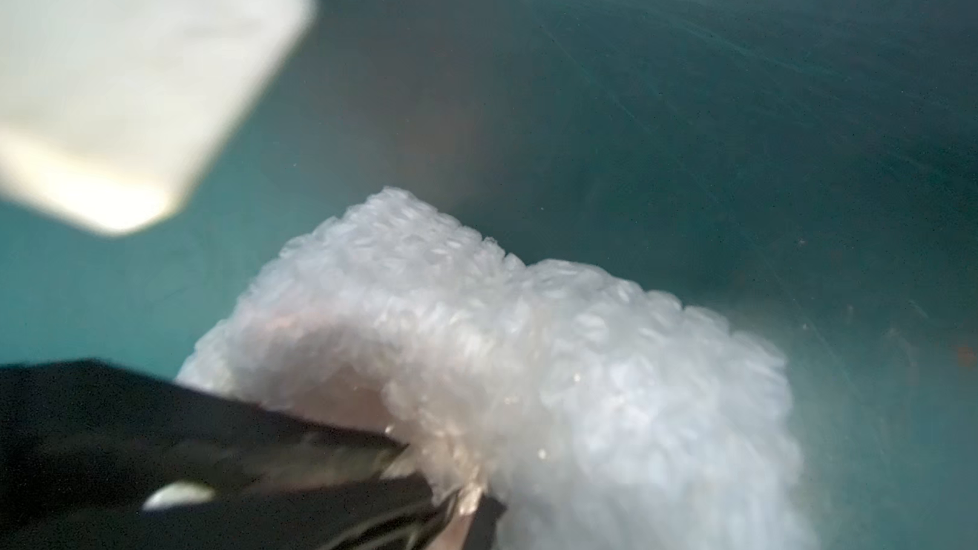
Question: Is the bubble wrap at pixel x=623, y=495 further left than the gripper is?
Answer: No.

